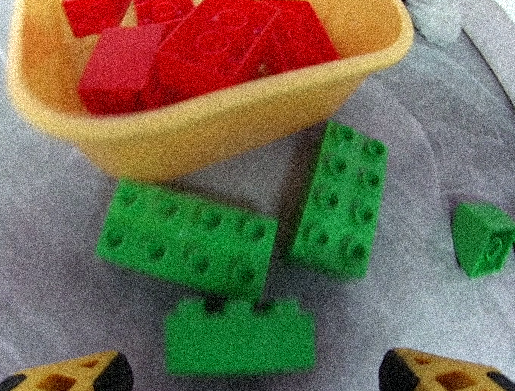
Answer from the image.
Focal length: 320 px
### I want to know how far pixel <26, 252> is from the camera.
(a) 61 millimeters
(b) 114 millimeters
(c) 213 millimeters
(b) 114 millimeters

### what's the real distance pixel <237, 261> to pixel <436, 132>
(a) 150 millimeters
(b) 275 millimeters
(a) 150 millimeters

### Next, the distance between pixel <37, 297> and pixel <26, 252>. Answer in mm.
22 millimeters.

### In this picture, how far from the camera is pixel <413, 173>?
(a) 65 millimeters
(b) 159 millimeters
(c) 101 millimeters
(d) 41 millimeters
(b) 159 millimeters

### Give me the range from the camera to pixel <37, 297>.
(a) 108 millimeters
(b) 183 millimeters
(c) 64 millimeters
(a) 108 millimeters

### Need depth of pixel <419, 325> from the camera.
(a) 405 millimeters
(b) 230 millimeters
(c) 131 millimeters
(c) 131 millimeters

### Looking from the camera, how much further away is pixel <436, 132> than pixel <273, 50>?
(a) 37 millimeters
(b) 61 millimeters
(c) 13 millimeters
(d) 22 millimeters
(a) 37 millimeters

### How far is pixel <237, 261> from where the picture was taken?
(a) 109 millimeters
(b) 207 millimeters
(a) 109 millimeters

